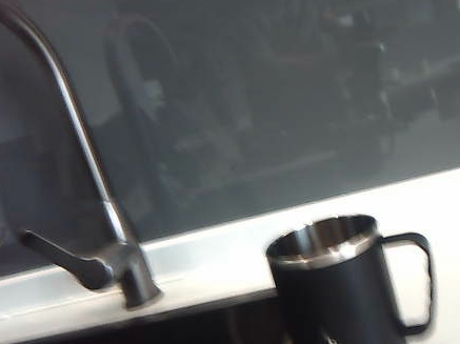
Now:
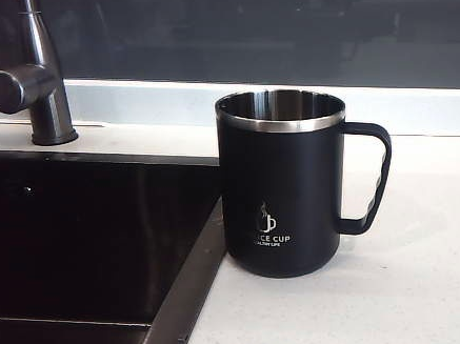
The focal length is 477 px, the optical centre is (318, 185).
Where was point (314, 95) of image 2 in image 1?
[348, 218]
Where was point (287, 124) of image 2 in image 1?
[331, 256]
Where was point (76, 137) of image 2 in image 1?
[162, 295]
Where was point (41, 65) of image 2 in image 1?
[123, 242]
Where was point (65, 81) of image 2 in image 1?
[144, 247]
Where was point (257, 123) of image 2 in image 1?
[304, 263]
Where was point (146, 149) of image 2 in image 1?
[222, 291]
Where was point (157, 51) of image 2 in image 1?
[215, 200]
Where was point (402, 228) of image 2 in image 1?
out of view
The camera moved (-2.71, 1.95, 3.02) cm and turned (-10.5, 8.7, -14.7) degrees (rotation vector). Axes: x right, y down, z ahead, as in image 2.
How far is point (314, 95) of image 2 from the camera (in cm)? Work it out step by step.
Match in image 1: (348, 218)
Lens distortion: small
With the camera's turn undone = (348, 218) rotated by (10.5, -8.7, 14.7) degrees = (278, 128)
Disparity in x = 278 - 314 = -36 px
Pixels from centre = 278 - 318 = -40 px
Depth = (focal length · move right - pixels from centre · move ahead) / disparity = (477 · (-2.71) - (-40) · 3.02) / (-36) = (-1292.67 - (-120.8)) / (-36) = -1171.87 / (-36) = 32.6 cm
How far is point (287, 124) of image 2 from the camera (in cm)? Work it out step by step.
Match in image 1: (331, 256)
Lens distortion: small
With the camera's turn undone = (331, 256) rotated by (10.5, -8.7, 14.7) degrees = (252, 161)
Disparity in y = 161 - 124 = 37 px
Pixels from centre = 161 - 185 = -24 px
Depth = (focal length · move down - pixels from centre · move ahead) / disparity = (477 · 1.95 - (-24) · 3.02) / 37 = (930.15 - (-72.48)) / 37 = 1002.63 / 37 = 27.1 cm
